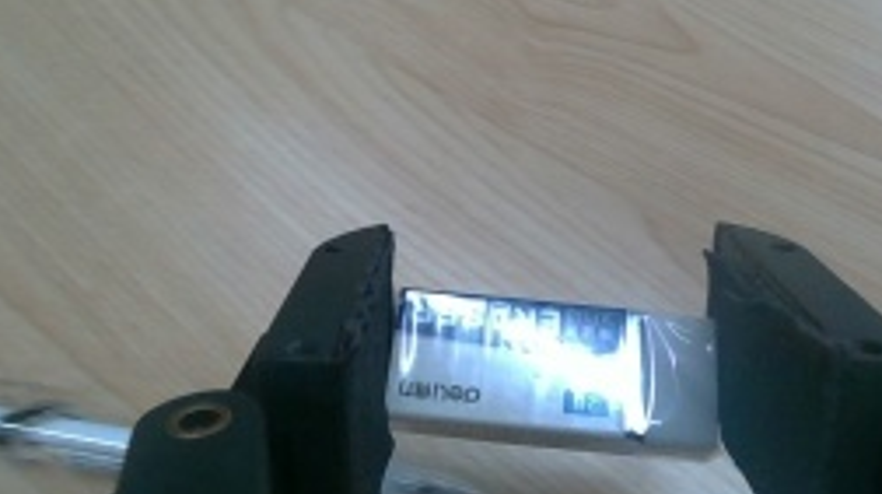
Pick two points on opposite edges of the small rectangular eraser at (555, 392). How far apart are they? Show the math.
Physical span ≈ 1.6 cm
Edges: (550, 447), (564, 304)
Span in pixels = sqrt((564 - 550)^2 + (447 - 304)^2) = 144 px
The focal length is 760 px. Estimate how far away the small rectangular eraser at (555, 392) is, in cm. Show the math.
Depth = focal length * physical span / span in pixels = 760 * 1.6 / 144 = 8.4 cm
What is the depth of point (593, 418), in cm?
8.1
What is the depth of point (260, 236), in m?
0.175
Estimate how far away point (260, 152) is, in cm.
18.7
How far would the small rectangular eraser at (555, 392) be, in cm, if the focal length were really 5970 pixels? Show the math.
Depth = focal length * physical span / span in pixels = 5970 * 1.6 / 144 = 66.3 cm
